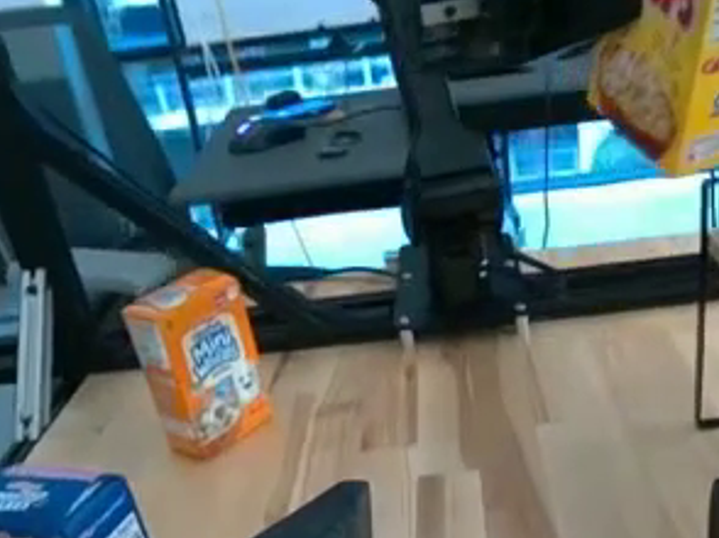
Ignoring left and right, is the yellow box at <685, 64> up or down from the orange box at <191, 328> in the picture?
Answer: up
Is the orange box at <191, 328> too wide for the robot's fingers, which open to 3 centimeters? (yes/no)
Answer: yes
Please say whether the blue box at <45, 529> appears left or right of the yellow box at <685, 64> in the photo.
Answer: left
With respect to the picture, does the blue box at <45, 529> head down or up to reach the yellow box at <685, 64>?
Answer: up
